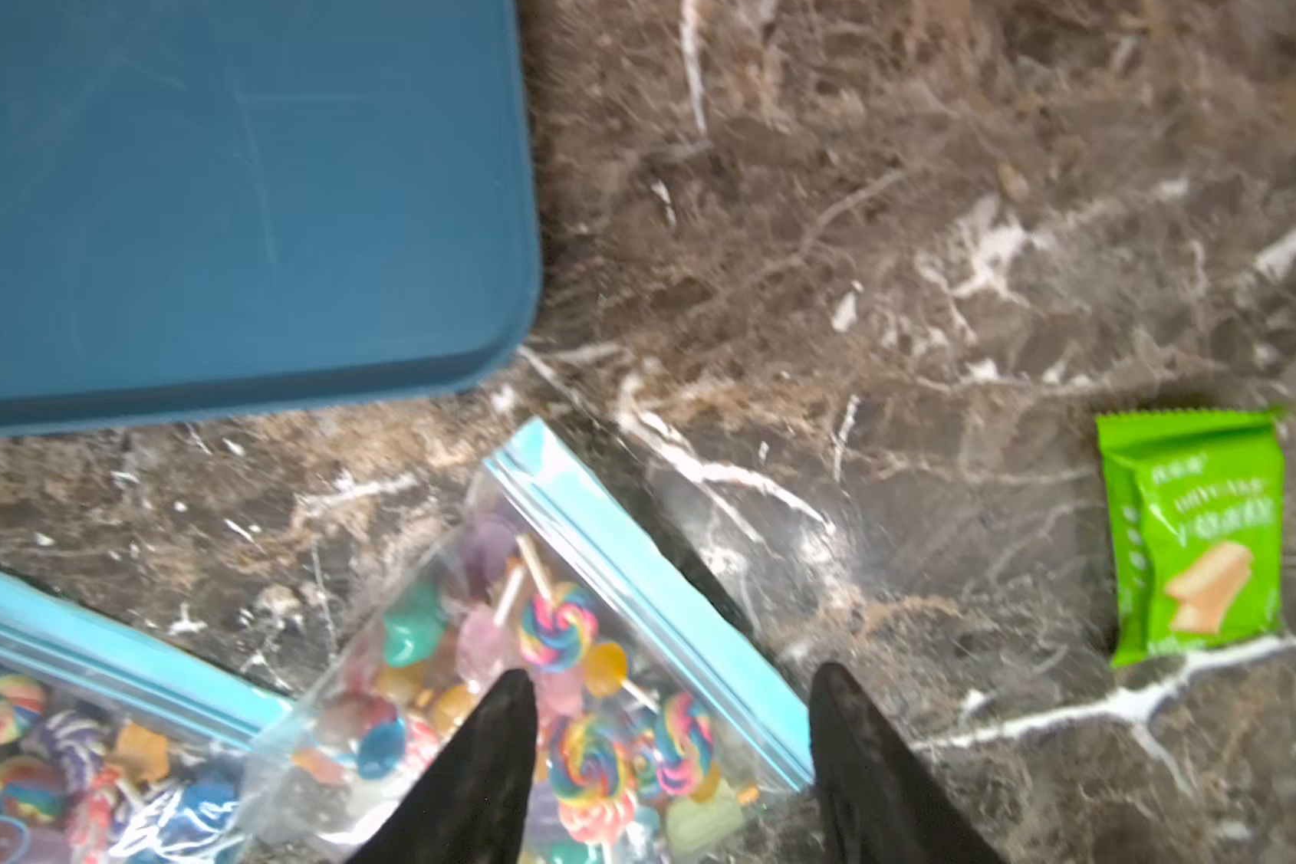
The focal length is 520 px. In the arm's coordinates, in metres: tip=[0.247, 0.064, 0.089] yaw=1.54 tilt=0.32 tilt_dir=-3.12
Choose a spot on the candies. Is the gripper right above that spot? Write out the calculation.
Candies: pixel (557, 630)
Where the gripper would land: (678, 522)
Offset right in the picture: about -0.039 m
Offset up in the picture: about -0.031 m
Picture right, in the arm's axes = (cos(yaw), sin(yaw)) = (cos(1.54), sin(1.54)) = (0.031, 1.000)
Picture up, in the arm's axes = (-sin(yaw), cos(yaw)) = (-1.000, 0.031)
Move = offset right * picture right + offset up * picture up = -0.039 * (0.031, 1.000) + (-0.031) * (-1.000, 0.031) = (0.030, -0.040) m
Goal = tip + move = (0.247, 0.064) + (0.030, -0.040) = (0.277, 0.024) m
Length of the move = sqrt(0.030^2 + (-0.040)^2) = 0.050 m
Lined up (within 0.02 m)? 0.050 >= 0.02, so no
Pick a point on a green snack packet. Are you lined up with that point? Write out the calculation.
Green snack packet: pixel (1195, 533)
Where the gripper would land: (678, 522)
Offset right in the picture: about 0.156 m
Offset up in the picture: about 0.006 m (measured in the arm's xy plane; from this camera angle, the point appears below the landing spot)
Picture right, in the arm's axes = (cos(yaw), sin(yaw)) = (cos(1.54), sin(1.54)) = (0.031, 1.000)
Picture up, in the arm's axes = (-sin(yaw), cos(yaw)) = (-1.000, 0.031)
Move = offset right * picture right + offset up * picture up = 0.156 * (0.031, 1.000) + 0.006 * (-1.000, 0.031) = (-0.001, 0.156) m
Goal = tip + move = (0.247, 0.064) + (-0.001, 0.156) = (0.246, 0.220) m
Length of the move = sqrt((-0.001)^2 + 0.156^2) = 0.156 m
Lined up (within 0.02 m)? 0.156 >= 0.02, so no
